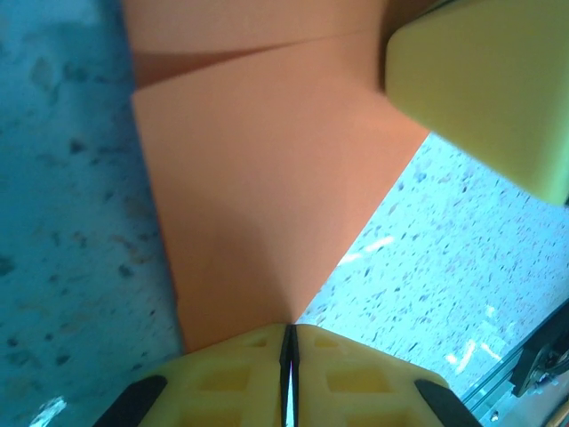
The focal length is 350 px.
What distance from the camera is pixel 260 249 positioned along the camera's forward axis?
76 millimetres

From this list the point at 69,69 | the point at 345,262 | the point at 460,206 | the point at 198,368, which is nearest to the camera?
the point at 69,69

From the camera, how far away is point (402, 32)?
66 millimetres

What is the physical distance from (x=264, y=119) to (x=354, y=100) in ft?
0.07

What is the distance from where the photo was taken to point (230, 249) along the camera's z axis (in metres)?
0.07

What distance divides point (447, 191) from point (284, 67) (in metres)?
0.07

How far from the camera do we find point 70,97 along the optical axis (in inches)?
1.82

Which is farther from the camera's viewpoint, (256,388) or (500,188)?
(500,188)

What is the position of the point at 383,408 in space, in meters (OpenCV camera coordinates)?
(0.016, 0.032, 0.057)

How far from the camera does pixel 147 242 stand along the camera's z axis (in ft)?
0.20

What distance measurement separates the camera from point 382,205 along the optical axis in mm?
95

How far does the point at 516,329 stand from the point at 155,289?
0.27 meters

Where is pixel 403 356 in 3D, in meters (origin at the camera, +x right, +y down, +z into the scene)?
(0.050, 0.061, 0.146)

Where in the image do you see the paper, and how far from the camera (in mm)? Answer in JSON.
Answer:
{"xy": [258, 179], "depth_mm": 68}

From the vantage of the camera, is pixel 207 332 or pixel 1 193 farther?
pixel 207 332

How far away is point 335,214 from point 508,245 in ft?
0.40

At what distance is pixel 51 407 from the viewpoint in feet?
0.21

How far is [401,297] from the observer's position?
123 millimetres
